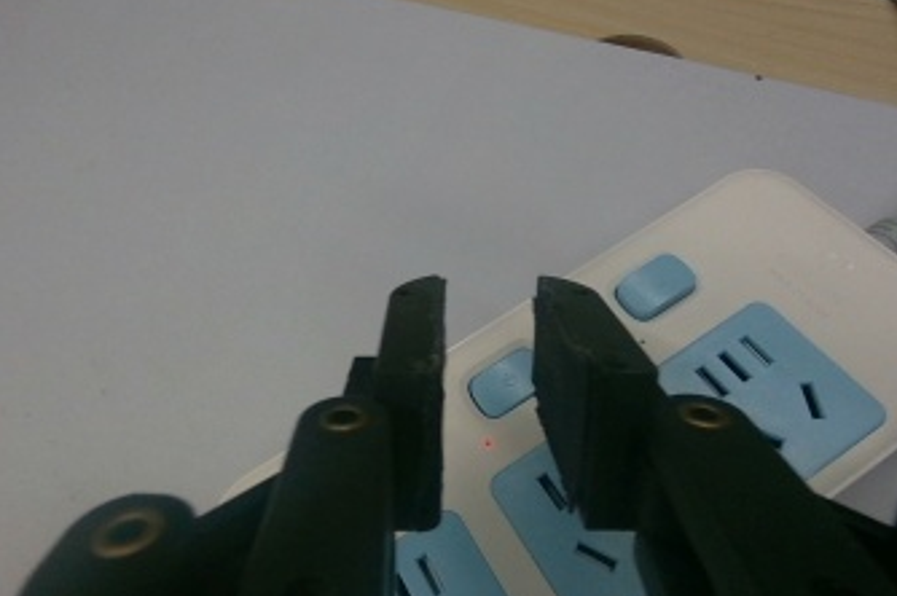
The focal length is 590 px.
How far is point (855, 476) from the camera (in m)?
0.113
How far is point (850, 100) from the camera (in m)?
0.193
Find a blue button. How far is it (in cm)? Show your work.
Pixel: (656, 285)
Endpoints: (627, 307), (686, 265)
Size in the image = sqrt((686 - 627)**2 + (307 - 265)**2) = 72 px
Physical size ~ 1.8 cm
Distance = focal length * physical size / size in the image = 590 * 1.8 / 72 = 14.8 cm
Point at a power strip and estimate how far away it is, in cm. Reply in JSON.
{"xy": [788, 323], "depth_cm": 13.0}
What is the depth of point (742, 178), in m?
0.152
